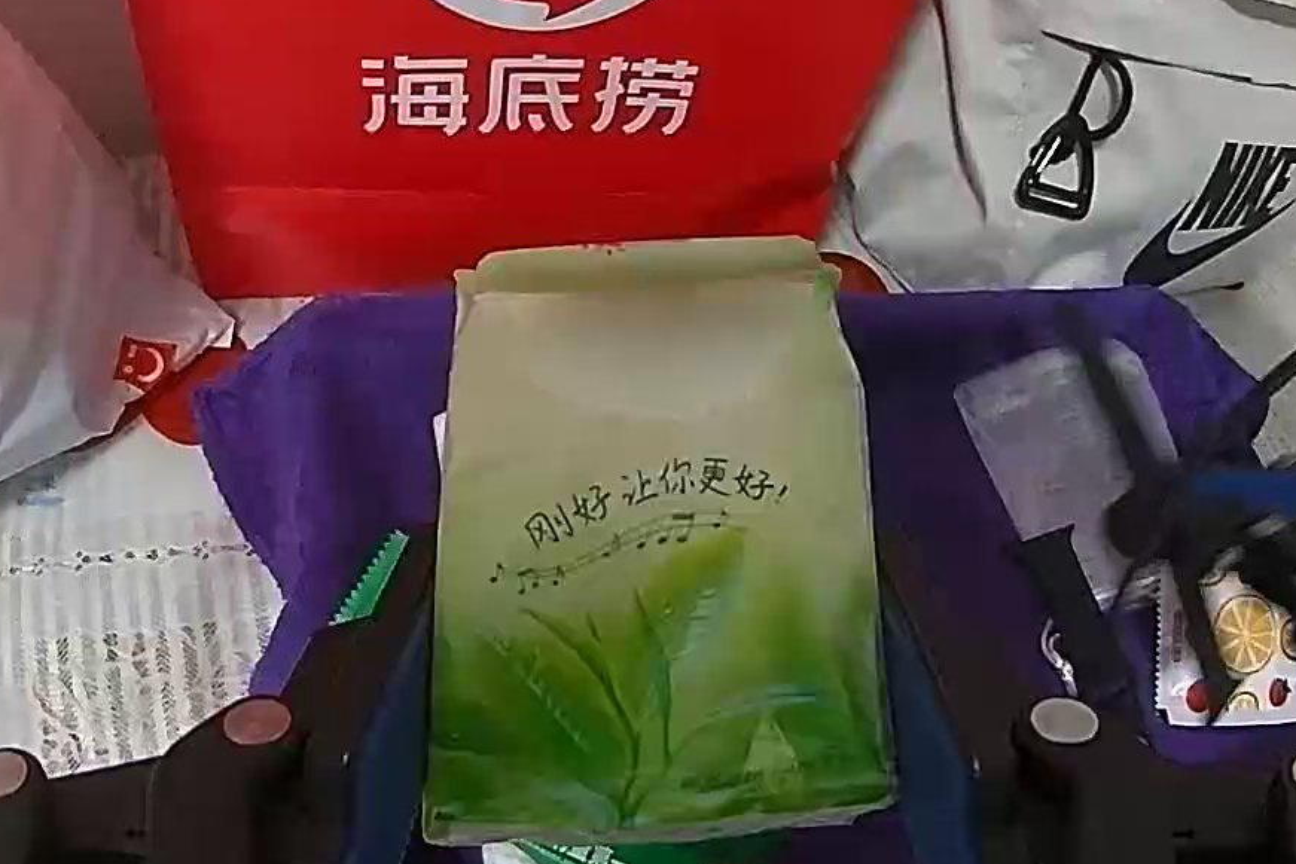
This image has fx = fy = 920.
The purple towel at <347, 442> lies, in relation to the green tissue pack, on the left side of it in the image.
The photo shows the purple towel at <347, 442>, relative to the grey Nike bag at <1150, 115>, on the left.
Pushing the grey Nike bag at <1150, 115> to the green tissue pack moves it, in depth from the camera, closer
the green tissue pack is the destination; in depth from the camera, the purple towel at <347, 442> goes closer
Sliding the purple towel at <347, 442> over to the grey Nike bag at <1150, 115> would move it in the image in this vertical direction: up.
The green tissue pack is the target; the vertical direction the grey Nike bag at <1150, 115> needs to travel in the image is down.
